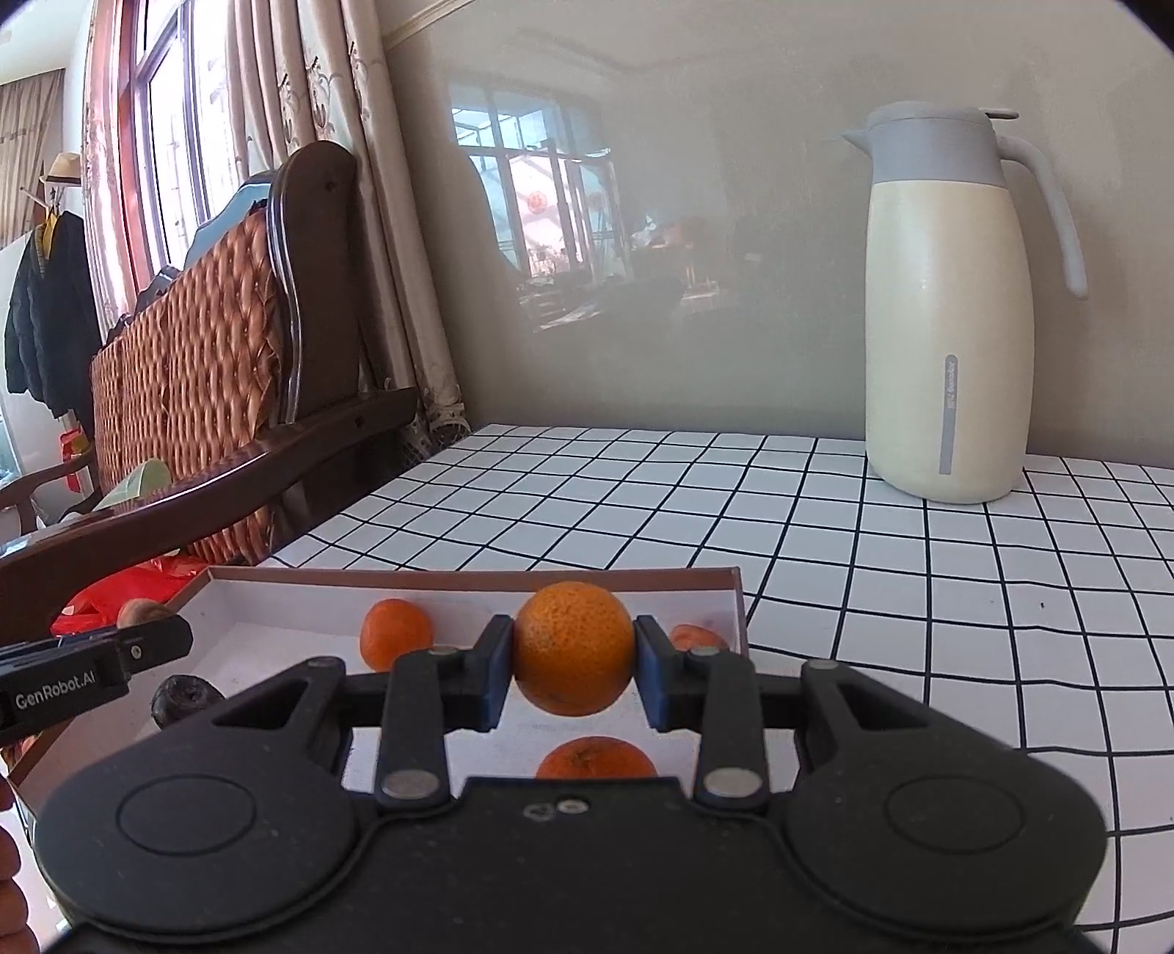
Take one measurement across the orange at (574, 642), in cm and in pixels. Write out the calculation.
True span ≈ 3.3 cm
Endpoints: (574, 582), (574, 715)
Apparent span = 715 - 582 = 133 px
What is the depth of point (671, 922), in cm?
3.7
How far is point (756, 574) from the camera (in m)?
0.30
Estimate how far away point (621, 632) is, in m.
0.12
